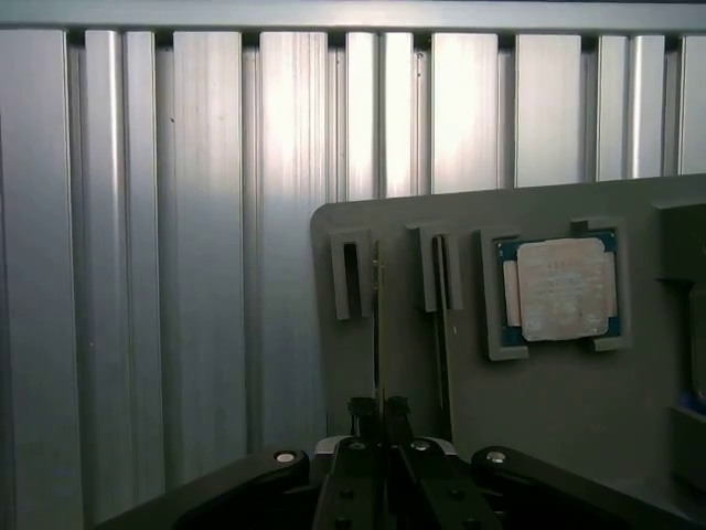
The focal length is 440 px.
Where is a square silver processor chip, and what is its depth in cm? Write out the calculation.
Position in the image: (565, 306)
Endpoints: (559, 240), (566, 339)
Span in the image = √((566 − 559)² + (339 − 240)²) = 99 px
Real span ≈ 4.3 cm
Depth = focal length × real span / span in the image = 440 × 4.3 / 99 = 19.1 cm
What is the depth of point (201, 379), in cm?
20.3
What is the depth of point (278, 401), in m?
0.204
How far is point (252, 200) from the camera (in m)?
0.203
